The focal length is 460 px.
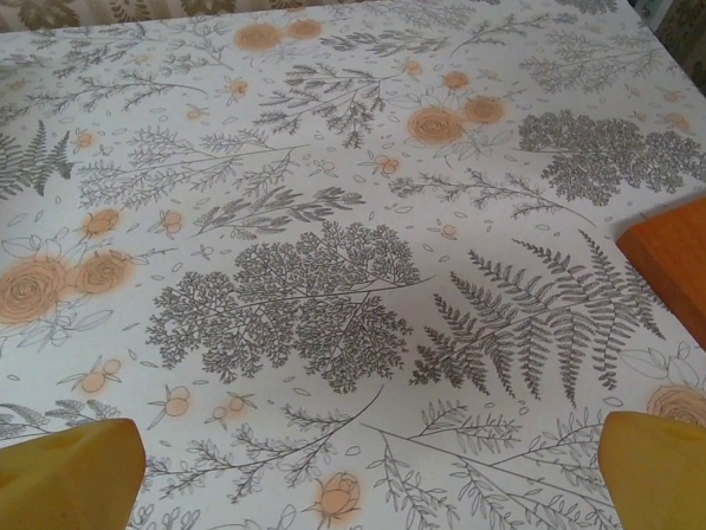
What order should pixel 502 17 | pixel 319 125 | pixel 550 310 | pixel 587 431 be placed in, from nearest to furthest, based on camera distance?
pixel 587 431 < pixel 550 310 < pixel 319 125 < pixel 502 17

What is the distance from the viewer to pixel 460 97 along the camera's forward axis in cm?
35.1

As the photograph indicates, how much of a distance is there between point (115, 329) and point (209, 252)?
67mm

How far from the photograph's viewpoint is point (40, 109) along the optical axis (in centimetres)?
35.6

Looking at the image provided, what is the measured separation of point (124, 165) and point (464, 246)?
237mm

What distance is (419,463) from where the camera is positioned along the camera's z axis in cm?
21.8

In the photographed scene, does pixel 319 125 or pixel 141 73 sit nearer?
pixel 319 125

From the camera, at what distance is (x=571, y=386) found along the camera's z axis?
234 mm

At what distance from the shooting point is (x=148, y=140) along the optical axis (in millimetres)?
335

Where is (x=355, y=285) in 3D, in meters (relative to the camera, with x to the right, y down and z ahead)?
(0.001, 0.012, 0.269)

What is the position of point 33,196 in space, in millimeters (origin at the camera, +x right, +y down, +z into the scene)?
(-212, -45, 310)

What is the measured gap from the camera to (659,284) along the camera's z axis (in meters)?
0.256

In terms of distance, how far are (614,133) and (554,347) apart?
182mm

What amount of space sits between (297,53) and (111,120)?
155 millimetres

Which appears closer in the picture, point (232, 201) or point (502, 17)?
point (232, 201)

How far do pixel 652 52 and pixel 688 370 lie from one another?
28.2cm

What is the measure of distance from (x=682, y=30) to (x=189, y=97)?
1.509 ft

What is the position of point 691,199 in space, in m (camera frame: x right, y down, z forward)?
(0.224, -0.043, 0.295)

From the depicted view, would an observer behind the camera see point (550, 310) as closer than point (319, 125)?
Yes

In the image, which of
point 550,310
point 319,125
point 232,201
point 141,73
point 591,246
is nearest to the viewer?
point 550,310

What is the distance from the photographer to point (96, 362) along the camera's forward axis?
248mm

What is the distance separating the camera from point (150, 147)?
331 mm

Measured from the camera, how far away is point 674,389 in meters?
0.231
